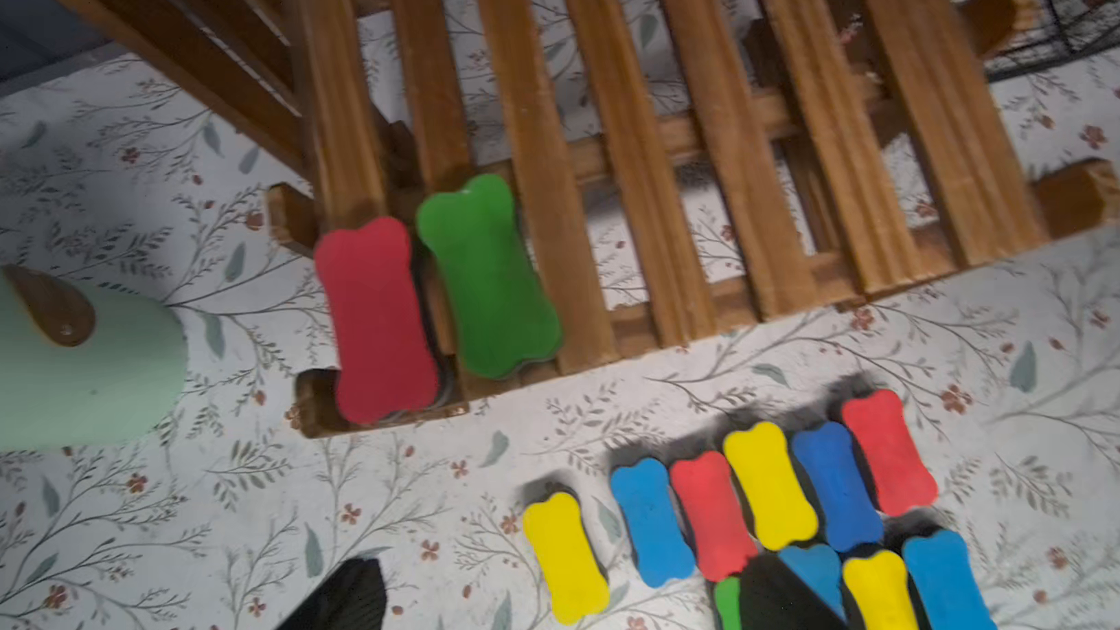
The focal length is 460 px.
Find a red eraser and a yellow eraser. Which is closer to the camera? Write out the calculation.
Red eraser: at (387, 382), depth ~ 16.6 cm
Yellow eraser: at (552, 519), depth ~ 29.8 cm
Compare the depths: 16.6 < 29.8
Answer: red eraser
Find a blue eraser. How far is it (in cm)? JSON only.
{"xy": [639, 485], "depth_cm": 29.8}
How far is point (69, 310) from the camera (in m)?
0.28
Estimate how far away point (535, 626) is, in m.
0.31
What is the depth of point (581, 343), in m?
0.18
